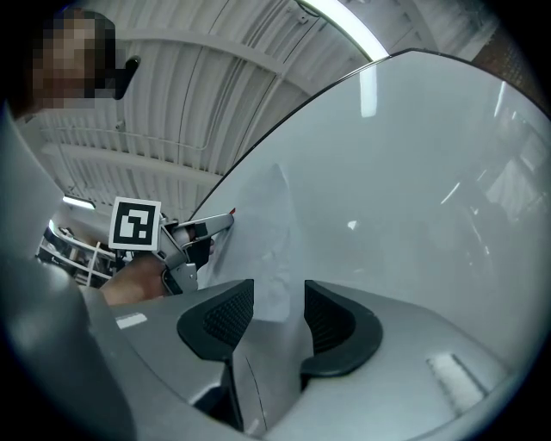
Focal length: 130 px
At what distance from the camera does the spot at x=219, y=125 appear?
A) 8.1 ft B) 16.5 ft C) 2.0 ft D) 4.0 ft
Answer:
D
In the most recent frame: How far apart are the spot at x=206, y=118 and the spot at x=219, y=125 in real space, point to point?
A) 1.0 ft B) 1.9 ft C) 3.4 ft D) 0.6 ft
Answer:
D
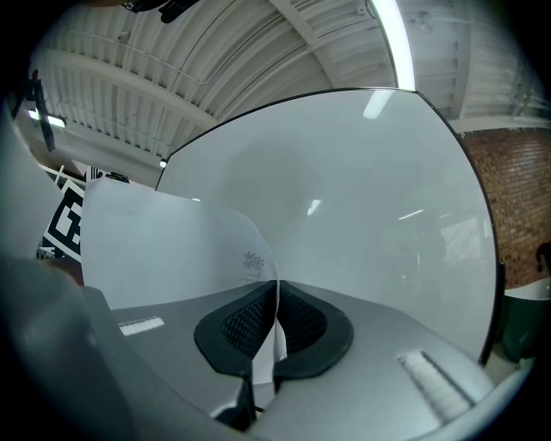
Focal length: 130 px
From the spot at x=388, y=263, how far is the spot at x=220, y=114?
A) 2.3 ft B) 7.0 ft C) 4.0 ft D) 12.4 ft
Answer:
B
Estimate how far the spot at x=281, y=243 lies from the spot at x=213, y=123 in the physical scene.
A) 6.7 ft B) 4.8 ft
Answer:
A
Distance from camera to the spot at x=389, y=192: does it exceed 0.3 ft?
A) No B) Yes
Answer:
B
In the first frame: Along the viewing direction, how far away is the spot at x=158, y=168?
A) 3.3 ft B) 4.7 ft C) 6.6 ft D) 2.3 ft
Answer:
B
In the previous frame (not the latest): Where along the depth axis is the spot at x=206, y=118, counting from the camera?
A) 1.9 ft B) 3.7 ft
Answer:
B
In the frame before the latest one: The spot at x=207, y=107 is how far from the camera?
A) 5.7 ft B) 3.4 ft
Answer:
B
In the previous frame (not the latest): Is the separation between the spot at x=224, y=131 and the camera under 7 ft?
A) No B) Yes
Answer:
B
